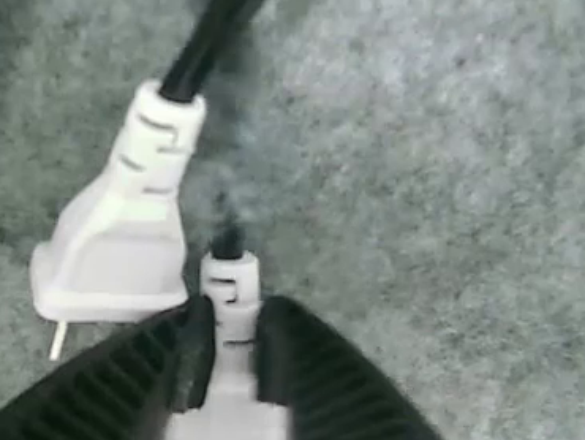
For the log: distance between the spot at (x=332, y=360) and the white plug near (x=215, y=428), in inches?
1.4 in
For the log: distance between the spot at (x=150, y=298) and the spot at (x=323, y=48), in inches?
2.1 in
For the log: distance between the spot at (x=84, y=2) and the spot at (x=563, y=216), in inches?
3.7 in
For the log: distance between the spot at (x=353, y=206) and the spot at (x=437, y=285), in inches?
1.0 in
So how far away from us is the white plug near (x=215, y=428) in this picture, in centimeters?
13.4 cm
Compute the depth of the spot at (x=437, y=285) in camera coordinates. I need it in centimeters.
14.2 cm
